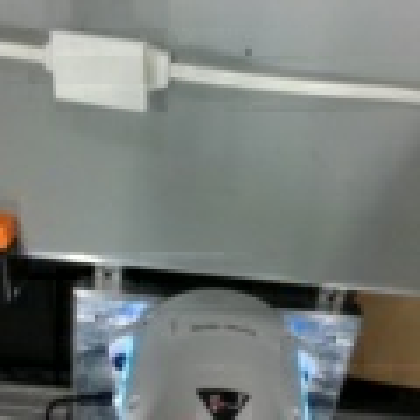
the white connector block at column 113, row 75 width (real) - 2.9 cm
object length the white connector block at column 113, row 75 - 5.1 cm
